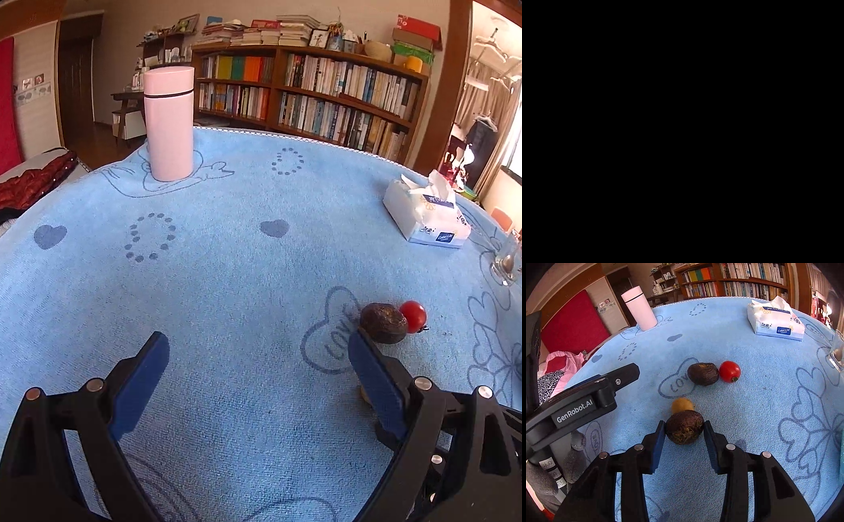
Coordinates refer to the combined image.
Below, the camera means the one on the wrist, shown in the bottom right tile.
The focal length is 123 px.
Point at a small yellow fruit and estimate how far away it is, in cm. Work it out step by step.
Position in the image: (682, 405)
Opposite edges: (671, 406), (692, 402)
Size in pixels = √((692 - 671)² + (406 - 402)²) = 21 px
Actual size ≈ 2.5 cm
Depth = focal length × actual size / size in pixels = 123 × 2.5 / 21 = 14.6 cm
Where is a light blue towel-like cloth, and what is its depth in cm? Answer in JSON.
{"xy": [754, 402], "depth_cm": 12.9}
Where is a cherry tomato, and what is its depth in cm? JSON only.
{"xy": [729, 372], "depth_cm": 14.2}
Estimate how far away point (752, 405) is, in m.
0.128
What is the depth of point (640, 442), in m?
0.140
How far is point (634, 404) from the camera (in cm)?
18.0
